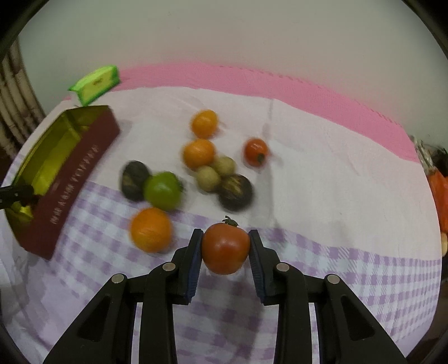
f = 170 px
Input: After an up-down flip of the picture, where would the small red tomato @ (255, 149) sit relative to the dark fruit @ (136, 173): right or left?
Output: Right.
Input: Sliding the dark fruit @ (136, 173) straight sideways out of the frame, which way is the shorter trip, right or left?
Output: Left.
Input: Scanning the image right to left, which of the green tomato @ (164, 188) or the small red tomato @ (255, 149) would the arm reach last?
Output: The green tomato.
